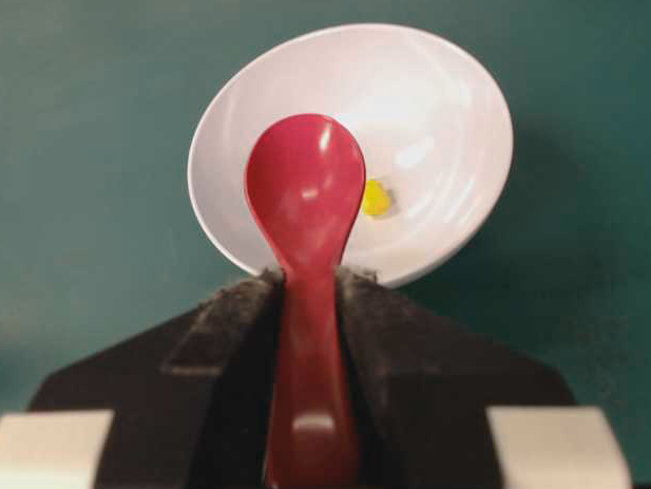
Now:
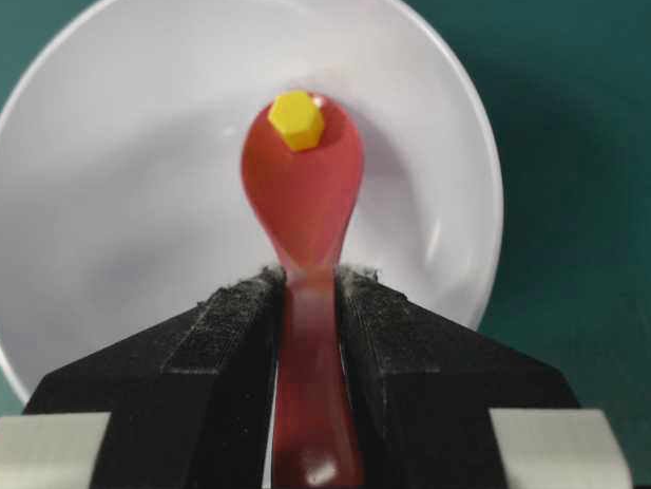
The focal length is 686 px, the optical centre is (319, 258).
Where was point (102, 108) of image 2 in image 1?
[267, 103]
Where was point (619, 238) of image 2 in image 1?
[588, 221]
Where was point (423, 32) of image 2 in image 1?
[469, 60]
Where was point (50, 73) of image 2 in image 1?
[245, 73]
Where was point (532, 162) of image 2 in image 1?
[533, 175]
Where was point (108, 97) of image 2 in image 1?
[272, 98]
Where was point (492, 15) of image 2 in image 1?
[512, 94]
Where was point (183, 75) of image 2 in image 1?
[317, 95]
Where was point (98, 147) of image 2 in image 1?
[260, 126]
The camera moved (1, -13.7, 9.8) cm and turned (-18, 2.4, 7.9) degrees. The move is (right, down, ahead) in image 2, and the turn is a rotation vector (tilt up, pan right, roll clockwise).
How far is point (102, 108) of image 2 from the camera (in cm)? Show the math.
Same point in image 1: (267, 103)
Lens distortion: small
With the camera's turn undone = (267, 103) rotated by (18, -2.4, -7.9) degrees = (189, -138)
Disparity in y = -138 − 108 = -246 px
Pixels from centre = -138 − 258 = -396 px
Depth = (focal length × move down − pixels from centre × move ahead) / disparity = (686 × (-13.7) − (-396) × 9.8) / (-246) = (-9398.2 − (-3880.8)) / (-246) = -5517.4 / (-246) = 22.4 cm
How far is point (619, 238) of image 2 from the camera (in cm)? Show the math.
Same point in image 1: (588, 221)
Lens distortion: small
With the camera's turn undone = (588, 221) rotated by (18, -2.4, -7.9) degrees = (551, -42)
Disparity in y = -42 − 238 = -280 px
Pixels from centre = -42 − 258 = -300 px
Depth = (focal length × move down − pixels from centre × move ahead) / disparity = (686 × (-13.7) − (-300) × 9.8) / (-280) = (-9398.2 − (-2940)) / (-280) = -6458.2 / (-280) = 23.1 cm
